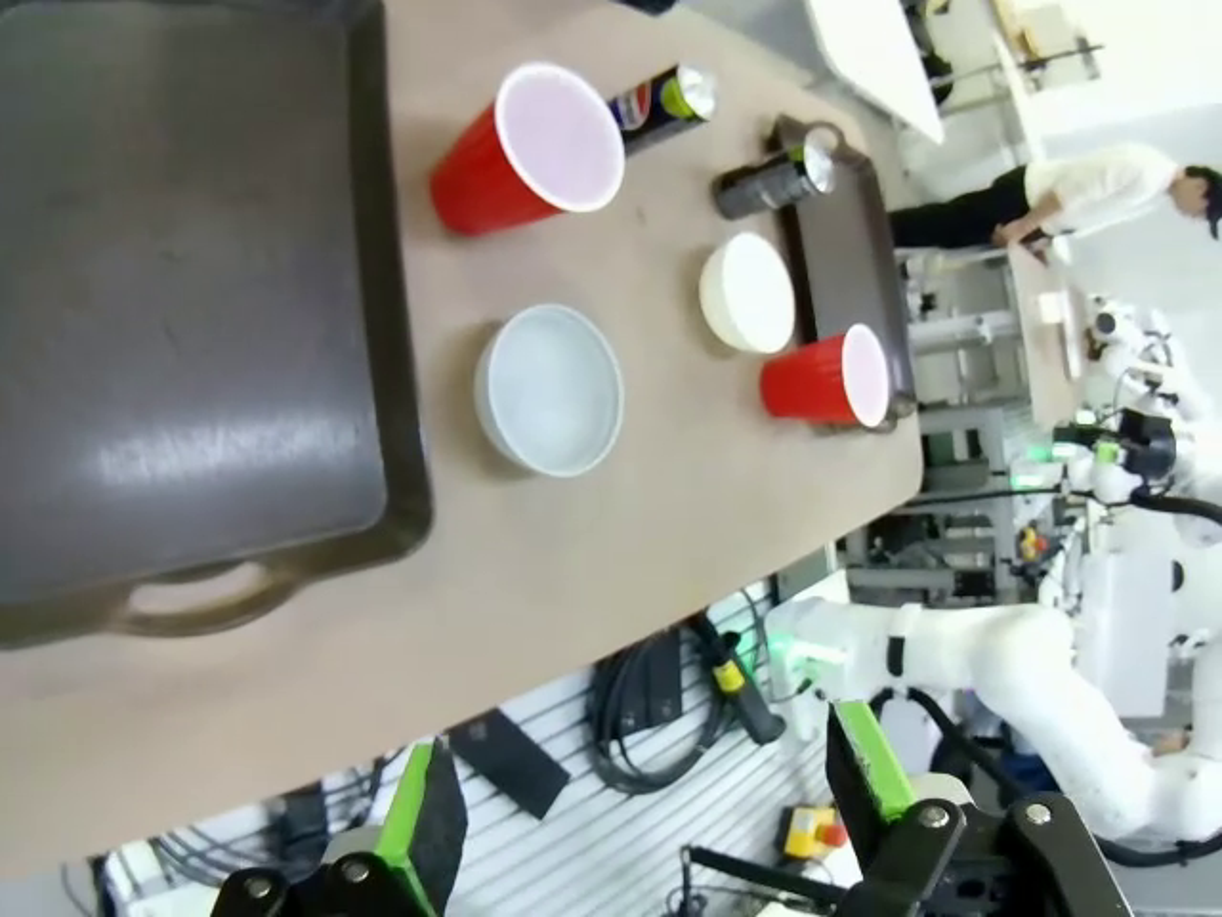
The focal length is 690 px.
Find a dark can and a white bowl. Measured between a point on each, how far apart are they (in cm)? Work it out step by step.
Dark can: at (663, 102), depth ≈ 47.9 cm
White bowl: at (552, 388), depth ≈ 50.5 cm
Difference in the image plane ≈ 23.8 cm
Depth difference = 50.5 - 47.9 = 2.6 cm
Distance = sqrt(difference in the image plane^2 + depth difference^2) = sqrt(23.8^2 + 2.6^2) = 23.9 cm
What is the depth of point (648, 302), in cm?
62.2
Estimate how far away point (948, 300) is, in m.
2.925
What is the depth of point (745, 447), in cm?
72.6
